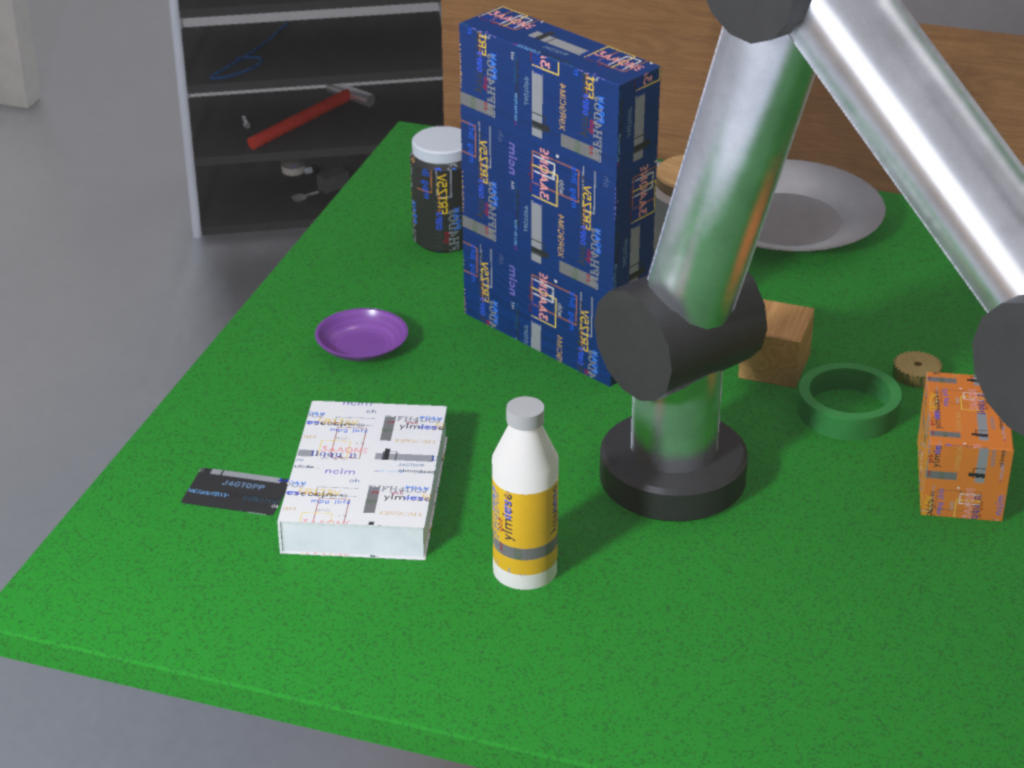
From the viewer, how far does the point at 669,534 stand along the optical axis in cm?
172.8

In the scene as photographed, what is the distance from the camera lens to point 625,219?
6.003 feet

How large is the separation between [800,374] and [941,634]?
38.3 cm

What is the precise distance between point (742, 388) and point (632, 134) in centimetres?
28.5

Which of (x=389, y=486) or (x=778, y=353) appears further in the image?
(x=778, y=353)

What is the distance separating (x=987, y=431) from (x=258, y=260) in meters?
2.358

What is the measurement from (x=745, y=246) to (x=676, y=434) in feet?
0.661

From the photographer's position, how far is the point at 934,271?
2.102 metres

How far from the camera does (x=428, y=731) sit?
5.013 feet

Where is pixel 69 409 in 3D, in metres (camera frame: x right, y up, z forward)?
(-0.763, -0.044, 3.455)

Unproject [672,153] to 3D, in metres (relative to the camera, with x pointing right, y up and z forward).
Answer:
(0.202, 0.290, 2.522)

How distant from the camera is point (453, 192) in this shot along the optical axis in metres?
2.092

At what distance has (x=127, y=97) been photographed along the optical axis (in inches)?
177.02

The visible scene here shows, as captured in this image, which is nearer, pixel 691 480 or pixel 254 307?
pixel 691 480

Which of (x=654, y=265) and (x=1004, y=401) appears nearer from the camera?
(x=1004, y=401)

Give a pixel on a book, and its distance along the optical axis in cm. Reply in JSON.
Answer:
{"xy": [364, 481], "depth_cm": 173.4}

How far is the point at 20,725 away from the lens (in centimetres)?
279.9

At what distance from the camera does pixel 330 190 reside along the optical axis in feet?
13.381
